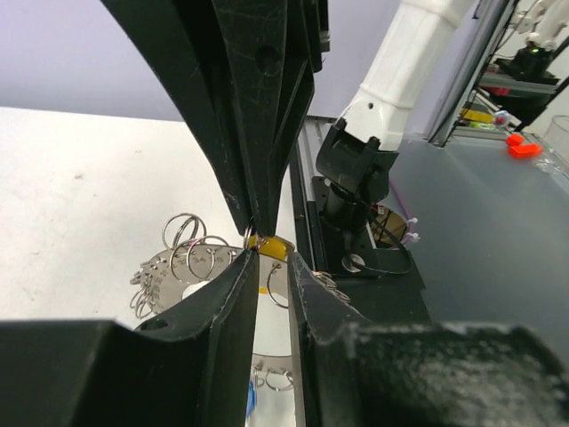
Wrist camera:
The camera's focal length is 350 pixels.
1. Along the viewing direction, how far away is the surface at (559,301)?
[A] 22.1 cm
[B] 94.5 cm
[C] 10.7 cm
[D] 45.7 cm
D
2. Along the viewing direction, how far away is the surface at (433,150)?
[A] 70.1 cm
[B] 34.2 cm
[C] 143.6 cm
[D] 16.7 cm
A
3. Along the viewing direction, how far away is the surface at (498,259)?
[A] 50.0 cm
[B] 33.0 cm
A
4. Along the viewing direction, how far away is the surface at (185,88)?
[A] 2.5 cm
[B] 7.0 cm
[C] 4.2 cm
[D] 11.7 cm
D
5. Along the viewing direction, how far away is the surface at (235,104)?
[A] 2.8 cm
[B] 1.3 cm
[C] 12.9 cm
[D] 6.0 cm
C
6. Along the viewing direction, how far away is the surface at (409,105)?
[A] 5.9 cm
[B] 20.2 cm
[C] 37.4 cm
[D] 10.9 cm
C
